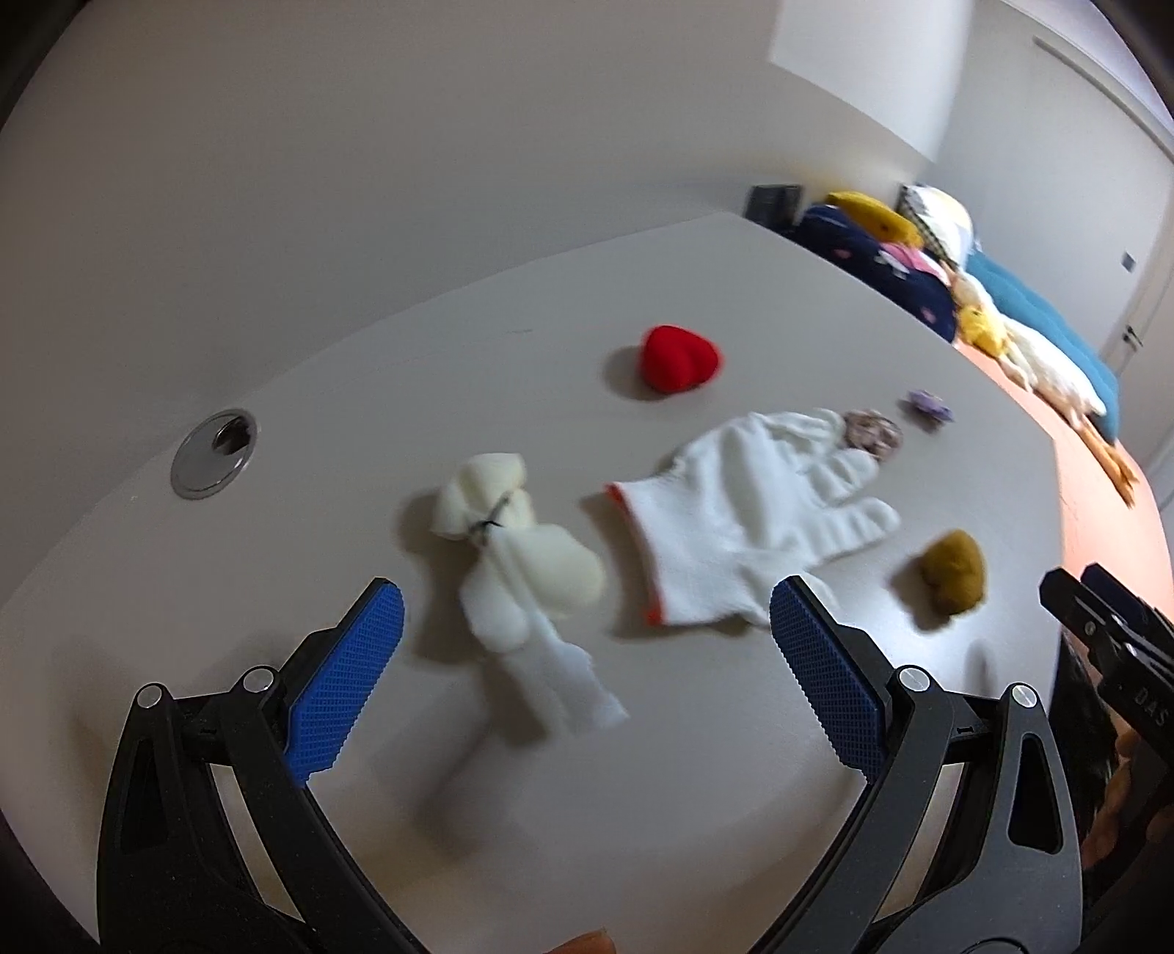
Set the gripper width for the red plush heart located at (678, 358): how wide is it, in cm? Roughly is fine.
5 cm
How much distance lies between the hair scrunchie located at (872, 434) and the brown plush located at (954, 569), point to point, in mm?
roughly 101 mm
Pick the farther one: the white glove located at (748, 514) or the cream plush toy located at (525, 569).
The white glove is farther.
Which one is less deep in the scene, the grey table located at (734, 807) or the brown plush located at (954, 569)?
The grey table, it seems.
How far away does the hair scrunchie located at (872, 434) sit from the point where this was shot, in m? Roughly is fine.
That's 0.24 m.
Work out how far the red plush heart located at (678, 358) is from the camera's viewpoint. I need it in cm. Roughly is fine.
Close to 24 cm.
